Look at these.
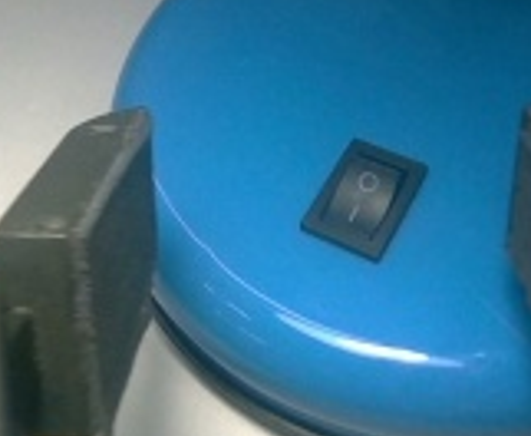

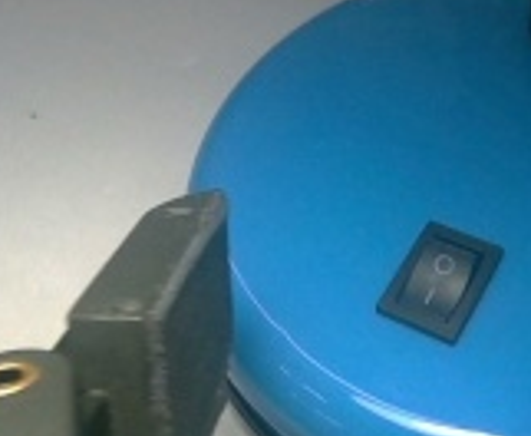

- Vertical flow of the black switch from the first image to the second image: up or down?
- down
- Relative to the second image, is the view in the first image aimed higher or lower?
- lower
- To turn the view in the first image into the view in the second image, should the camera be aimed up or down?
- up
